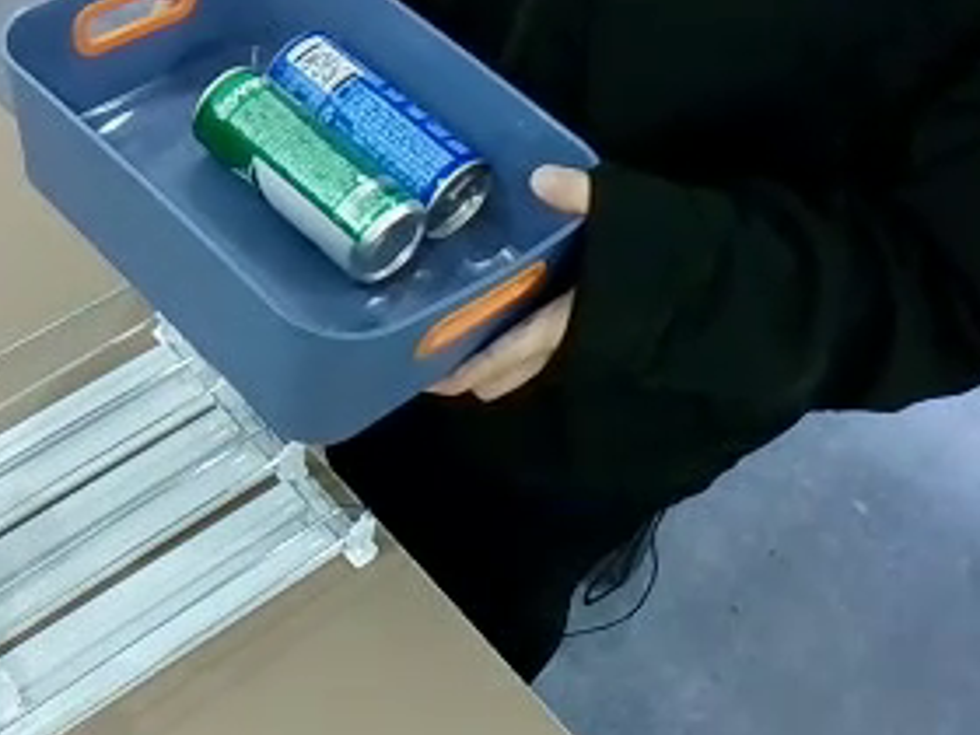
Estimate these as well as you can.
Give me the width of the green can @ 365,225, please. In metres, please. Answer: 0.048 metres
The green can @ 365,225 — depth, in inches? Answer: 24.1 inches
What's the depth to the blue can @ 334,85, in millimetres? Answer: 642 millimetres
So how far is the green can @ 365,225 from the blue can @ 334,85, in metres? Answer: 0.095 metres
